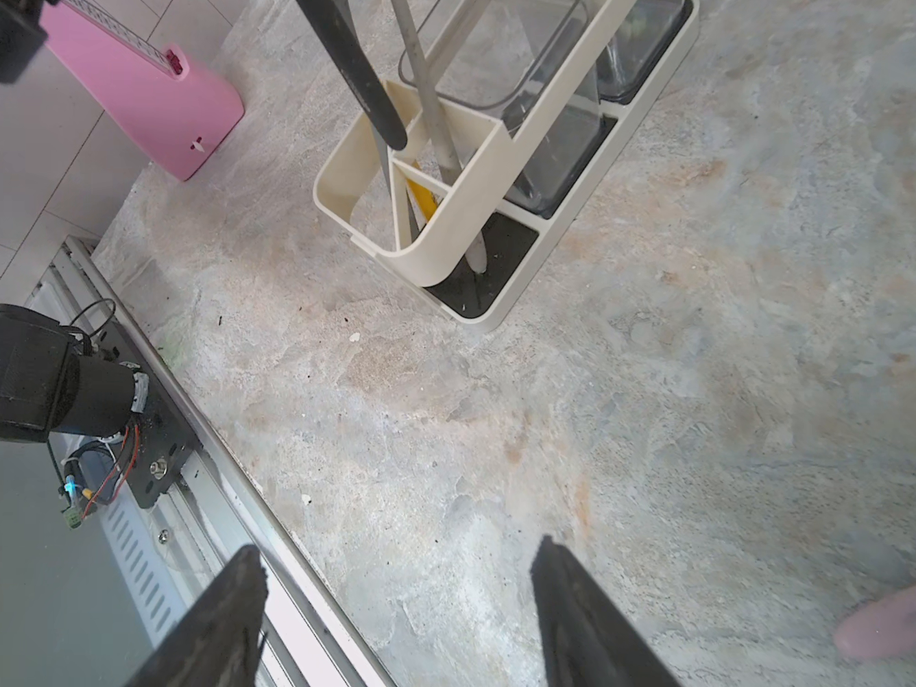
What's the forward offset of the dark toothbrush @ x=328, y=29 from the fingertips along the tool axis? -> 127 millimetres
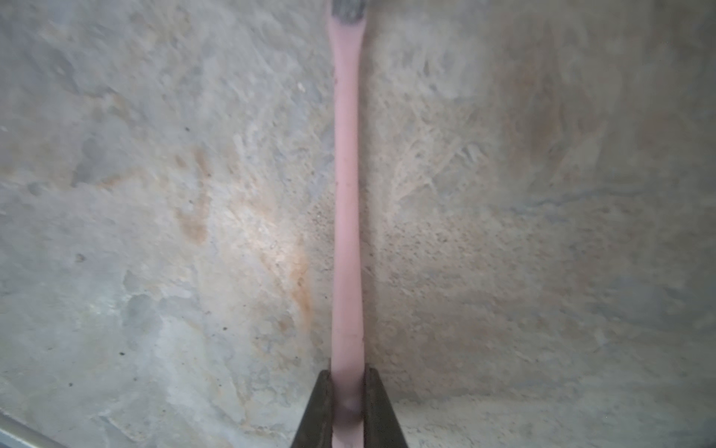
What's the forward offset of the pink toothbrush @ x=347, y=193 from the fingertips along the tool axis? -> 14 millimetres
